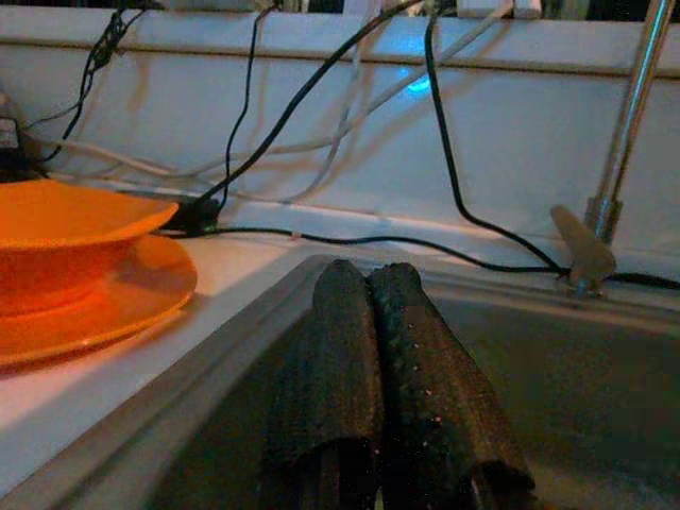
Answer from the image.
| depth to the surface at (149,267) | 0.339 m |
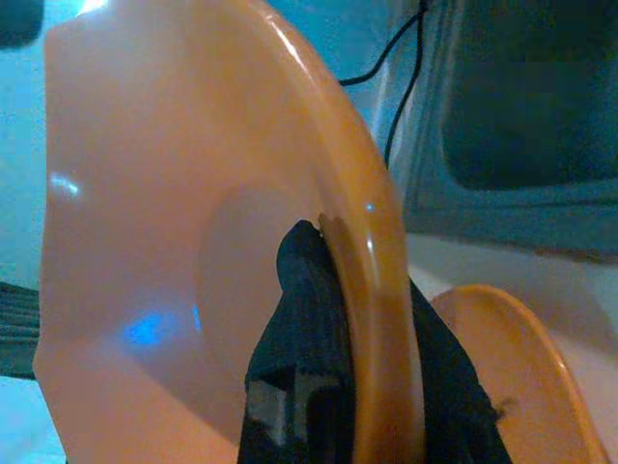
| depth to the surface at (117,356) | 0.199 m |
